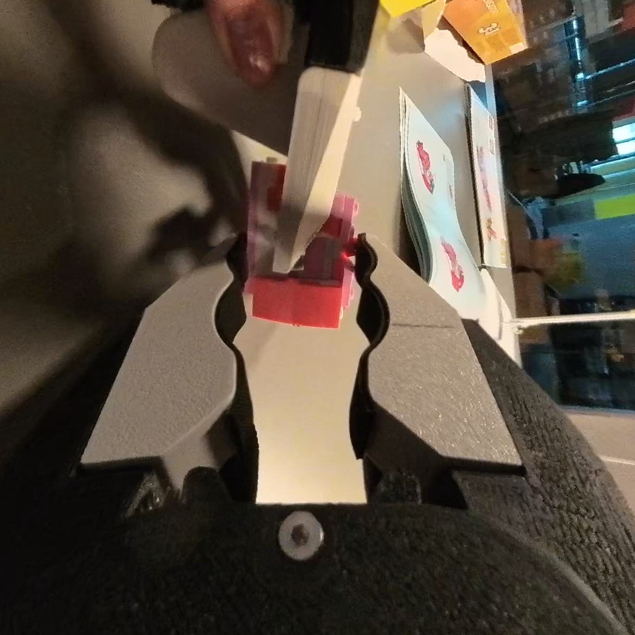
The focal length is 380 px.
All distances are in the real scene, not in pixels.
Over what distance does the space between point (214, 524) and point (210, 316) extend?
50 millimetres

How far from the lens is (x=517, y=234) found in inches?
111.27

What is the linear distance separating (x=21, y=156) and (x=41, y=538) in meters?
0.094

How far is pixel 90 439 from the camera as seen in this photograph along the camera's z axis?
0.068m

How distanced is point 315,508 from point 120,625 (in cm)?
2.6

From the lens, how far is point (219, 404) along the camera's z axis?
74 millimetres

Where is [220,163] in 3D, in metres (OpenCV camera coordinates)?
(-0.040, -0.065, 0.150)

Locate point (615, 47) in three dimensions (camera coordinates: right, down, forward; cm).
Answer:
(269.9, -246.0, 323.1)

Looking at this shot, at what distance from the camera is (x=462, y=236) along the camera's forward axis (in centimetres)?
41.4

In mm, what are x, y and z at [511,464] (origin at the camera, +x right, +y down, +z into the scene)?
(32, 23, 67)

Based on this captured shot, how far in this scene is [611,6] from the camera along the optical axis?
2772 mm

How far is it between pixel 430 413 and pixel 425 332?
2.3 cm

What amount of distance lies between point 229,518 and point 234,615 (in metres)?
0.010

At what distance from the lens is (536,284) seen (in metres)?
2.659

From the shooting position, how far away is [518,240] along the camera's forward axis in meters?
2.805

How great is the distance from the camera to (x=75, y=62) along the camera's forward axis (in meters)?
0.106

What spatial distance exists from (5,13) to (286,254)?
10.3 cm

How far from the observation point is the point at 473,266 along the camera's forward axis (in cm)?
35.8
